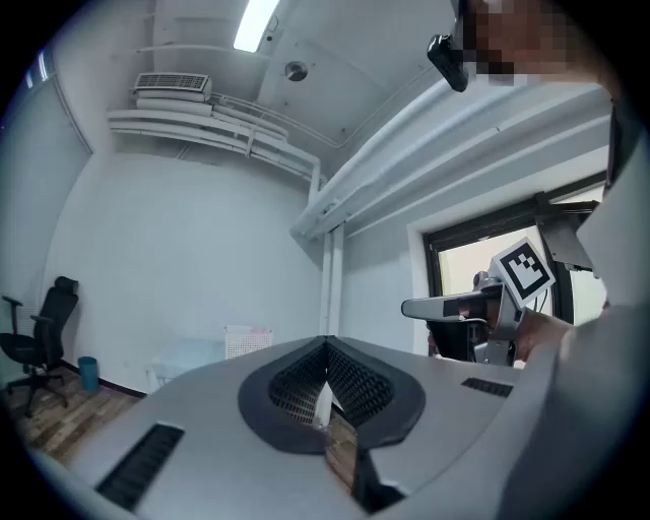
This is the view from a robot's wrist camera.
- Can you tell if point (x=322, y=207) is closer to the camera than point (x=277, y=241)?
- Yep
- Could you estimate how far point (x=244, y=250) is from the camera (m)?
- 1.48 meters
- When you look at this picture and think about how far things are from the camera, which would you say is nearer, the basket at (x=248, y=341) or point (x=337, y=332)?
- The basket at (x=248, y=341)
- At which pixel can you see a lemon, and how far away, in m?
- No lemon in this image
